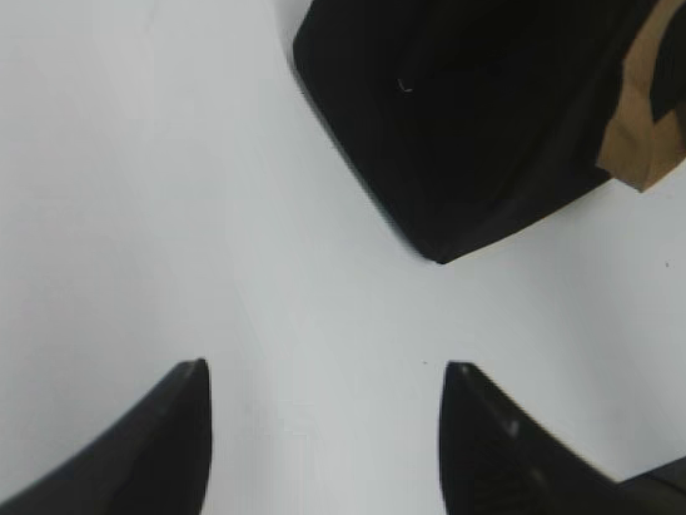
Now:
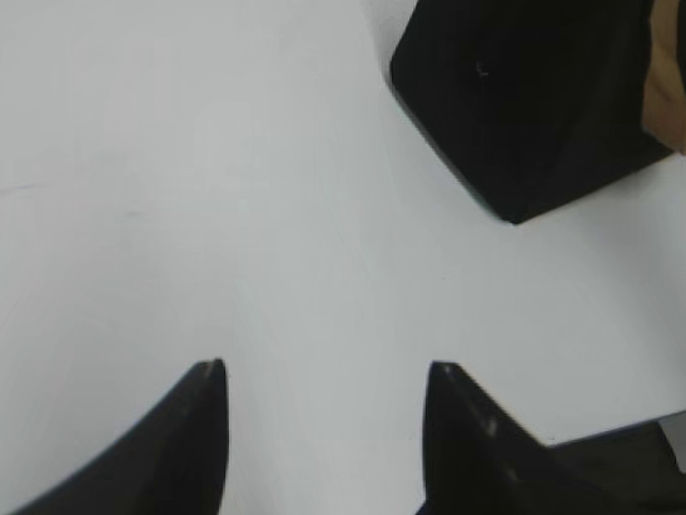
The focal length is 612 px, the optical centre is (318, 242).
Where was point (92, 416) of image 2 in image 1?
out of view
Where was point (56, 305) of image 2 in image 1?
out of view
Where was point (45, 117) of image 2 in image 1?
out of view
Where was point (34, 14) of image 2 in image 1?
out of view
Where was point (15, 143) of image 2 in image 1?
out of view
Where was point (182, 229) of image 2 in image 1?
out of view
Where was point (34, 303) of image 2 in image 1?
out of view
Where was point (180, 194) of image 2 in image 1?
out of view
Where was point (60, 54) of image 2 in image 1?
out of view
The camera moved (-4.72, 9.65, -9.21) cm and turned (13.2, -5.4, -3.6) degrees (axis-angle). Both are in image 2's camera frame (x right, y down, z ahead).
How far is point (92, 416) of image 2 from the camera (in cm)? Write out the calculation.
Match in image 1: out of view, so can't triangulate
Depth by eye ≈ 31.7 cm
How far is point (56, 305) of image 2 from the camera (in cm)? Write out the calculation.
Match in image 1: out of view, so can't triangulate
Depth by eye ≈ 34.6 cm
